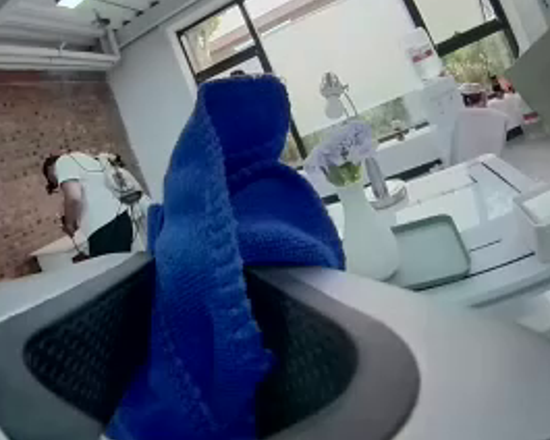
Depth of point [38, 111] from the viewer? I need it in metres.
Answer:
2.487 metres
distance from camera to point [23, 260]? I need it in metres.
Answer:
2.294 metres
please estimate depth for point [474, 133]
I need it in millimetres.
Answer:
1249 millimetres
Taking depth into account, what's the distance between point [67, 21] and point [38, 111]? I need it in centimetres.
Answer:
104.2 centimetres
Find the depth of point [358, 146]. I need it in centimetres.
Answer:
59.0 centimetres
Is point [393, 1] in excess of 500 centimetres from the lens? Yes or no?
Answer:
no
